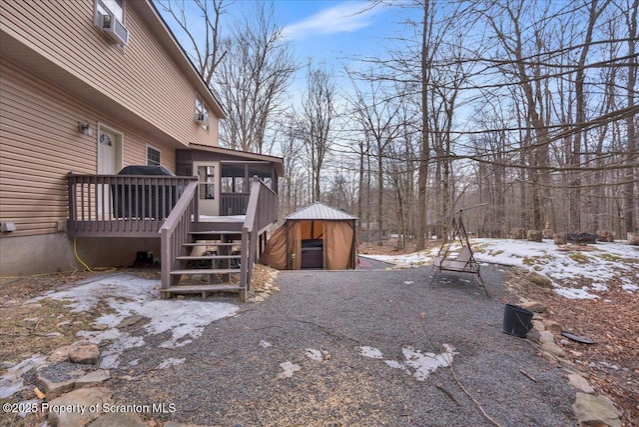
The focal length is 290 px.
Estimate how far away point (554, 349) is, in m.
3.32
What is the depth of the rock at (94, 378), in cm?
225.8
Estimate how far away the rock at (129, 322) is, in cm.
329.8
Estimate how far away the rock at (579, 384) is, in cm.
258.6
